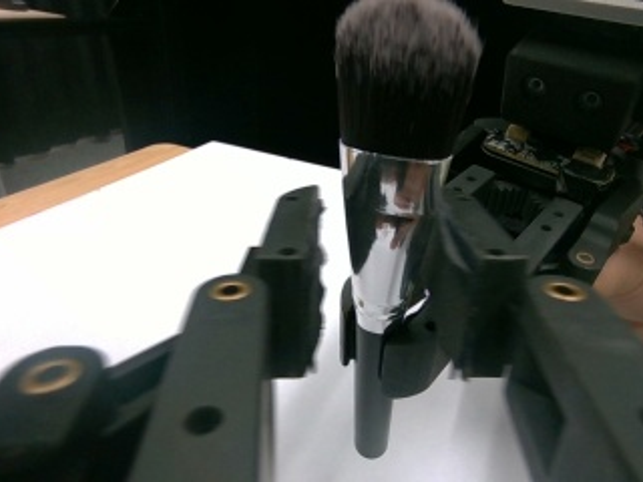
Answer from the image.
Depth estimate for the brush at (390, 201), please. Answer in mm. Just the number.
88
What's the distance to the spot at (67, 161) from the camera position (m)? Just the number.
2.238
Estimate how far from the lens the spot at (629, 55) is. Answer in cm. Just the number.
13.6
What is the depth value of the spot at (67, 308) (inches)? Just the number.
12.4
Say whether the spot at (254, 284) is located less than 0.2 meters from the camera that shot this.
Yes
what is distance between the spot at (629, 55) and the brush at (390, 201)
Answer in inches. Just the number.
4.4
